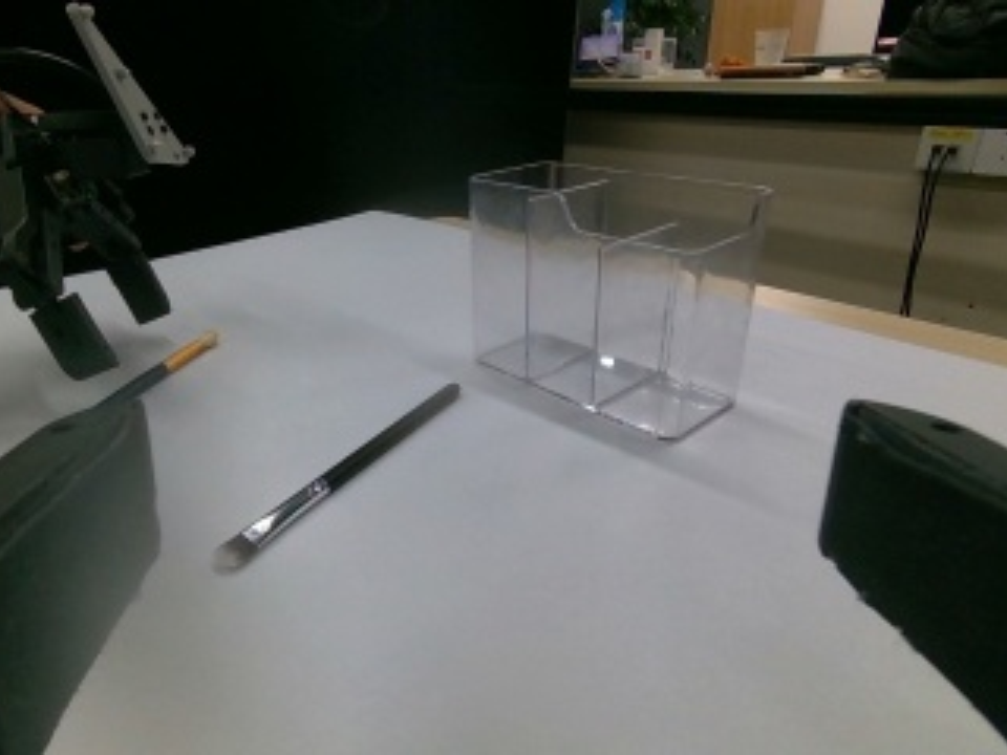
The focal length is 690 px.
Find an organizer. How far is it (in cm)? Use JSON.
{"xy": [615, 290], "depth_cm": 28.6}
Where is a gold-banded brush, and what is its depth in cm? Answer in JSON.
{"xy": [177, 357], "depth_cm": 38.9}
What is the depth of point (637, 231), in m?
0.33
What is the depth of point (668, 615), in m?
0.21
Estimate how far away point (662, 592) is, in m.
0.21
